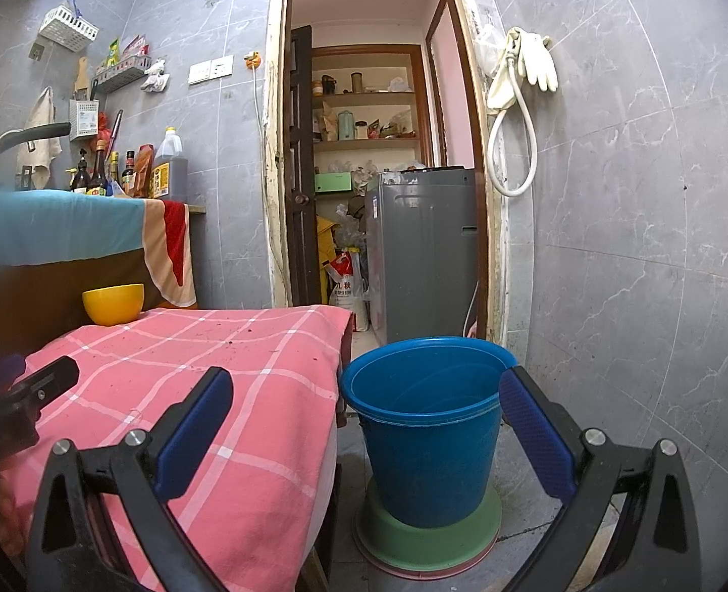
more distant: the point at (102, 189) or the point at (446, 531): the point at (102, 189)
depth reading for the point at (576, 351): 70 cm
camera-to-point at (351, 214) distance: 185 cm
